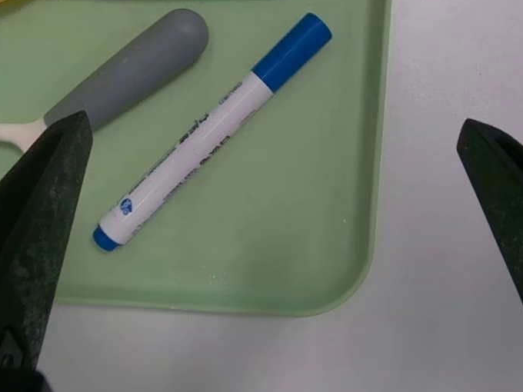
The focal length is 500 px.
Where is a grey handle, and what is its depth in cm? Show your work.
Pixel: (158, 55)
Opposite edges: (112, 56), (144, 98)
Span in pixels = sqrt((144 - 112)**2 + (98 - 56)**2) = 53 px
True span ~ 2.3 cm
Depth = focal length * true span / span in pixels = 500 * 2.3 / 53 = 21.7 cm
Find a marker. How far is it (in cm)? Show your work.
Pixel: (308, 34)
Opposite edges: (98, 244), (321, 21)
Span in pixels = sqrt((321 - 98)**2 + (244 - 21)**2) = 315 px
True span ~ 14.6 cm
Depth = focal length * true span / span in pixels = 500 * 14.6 / 315 = 23.2 cm
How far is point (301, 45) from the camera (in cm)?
22.5
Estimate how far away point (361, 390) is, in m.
0.250
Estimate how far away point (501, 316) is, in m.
0.245
